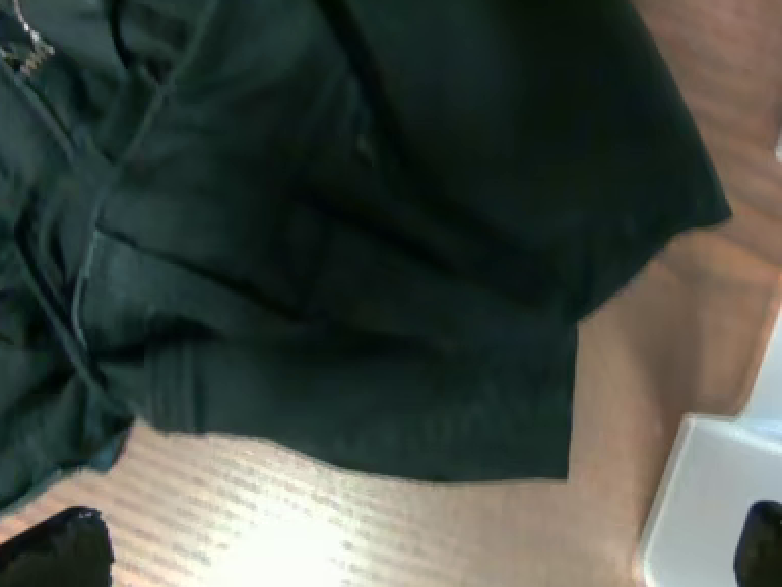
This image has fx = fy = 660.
Does the direction the gripper faces take it within 0.027 m of the dark garment at [256, 210]? no
Give the depth of the dark garment at [256, 210] relative to the camera. No need to be exact. 0.17 m
